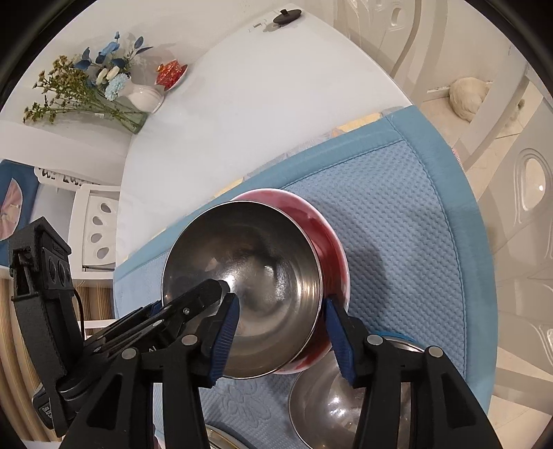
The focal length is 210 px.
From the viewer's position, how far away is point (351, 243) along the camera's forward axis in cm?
16.0

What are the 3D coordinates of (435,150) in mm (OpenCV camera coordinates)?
(131, -74, 127)

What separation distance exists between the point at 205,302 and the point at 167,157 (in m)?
0.359

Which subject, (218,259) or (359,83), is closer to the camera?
(218,259)

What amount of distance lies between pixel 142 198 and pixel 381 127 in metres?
0.461

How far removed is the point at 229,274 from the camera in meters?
0.156

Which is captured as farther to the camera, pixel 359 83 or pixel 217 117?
pixel 217 117

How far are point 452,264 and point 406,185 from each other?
7.2cm

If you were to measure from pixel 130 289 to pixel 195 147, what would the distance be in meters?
0.320

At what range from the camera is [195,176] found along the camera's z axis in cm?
29.9

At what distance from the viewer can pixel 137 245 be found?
0.373m

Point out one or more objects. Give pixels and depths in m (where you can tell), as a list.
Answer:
- steel bowl [255,276]: 0.151 m
- red bowl [331,255]: 0.120 m
- small red dish [171,72]: 0.388 m
- black lid [286,15]
- blue-rimmed dish [397,341]

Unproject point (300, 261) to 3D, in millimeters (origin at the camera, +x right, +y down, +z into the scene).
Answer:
(14, 14, 131)

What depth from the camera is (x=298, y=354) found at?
0.107 meters

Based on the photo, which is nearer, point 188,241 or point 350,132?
point 188,241

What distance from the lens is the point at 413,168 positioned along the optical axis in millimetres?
138

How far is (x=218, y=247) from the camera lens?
0.152 metres

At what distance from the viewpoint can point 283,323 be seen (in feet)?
0.434
